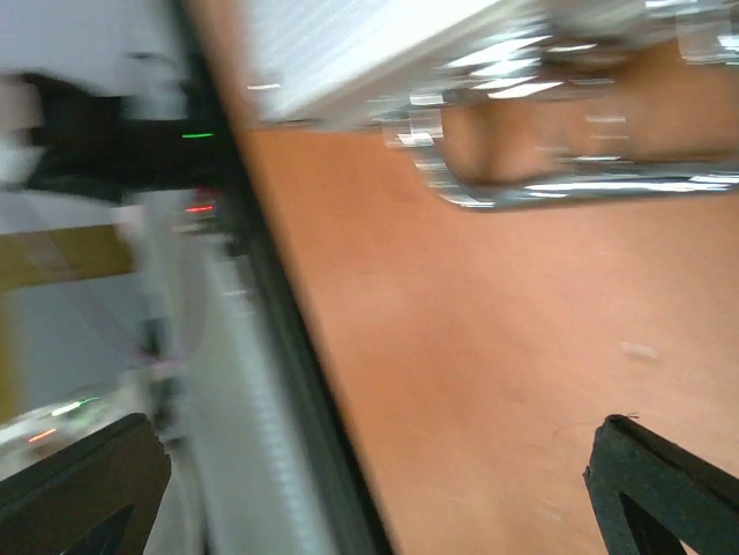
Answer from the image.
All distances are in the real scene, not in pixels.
The distance separating the point at (388,441) and the point at (96,510) is roughly 0.190 metres.
The range from the camera to the point at (721,464) is 0.118 metres.
The additional distance from the camera to the point at (10,272), beyond the point at (256,176), is 2.304 metres.
